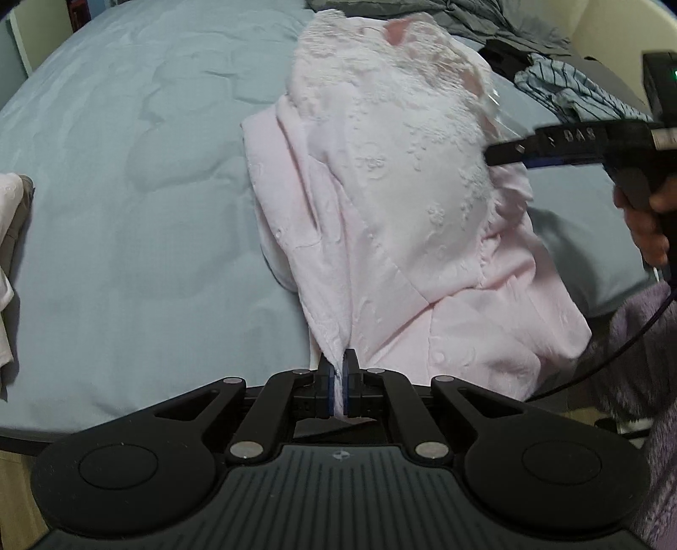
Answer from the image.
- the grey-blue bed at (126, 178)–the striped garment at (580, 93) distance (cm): 74.1
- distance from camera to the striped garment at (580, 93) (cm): 39.3
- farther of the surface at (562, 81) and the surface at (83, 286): surface at (562, 81)
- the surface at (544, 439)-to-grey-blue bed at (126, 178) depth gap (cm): 20.7
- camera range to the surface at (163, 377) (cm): 19.3
